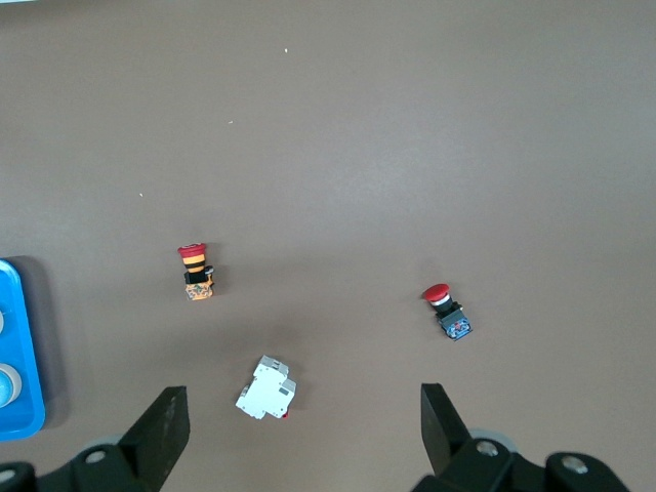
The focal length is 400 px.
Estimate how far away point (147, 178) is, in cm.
57.0
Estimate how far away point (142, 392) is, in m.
0.598
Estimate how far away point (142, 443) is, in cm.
11.4
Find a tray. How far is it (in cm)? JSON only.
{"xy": [24, 337], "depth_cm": 55.6}
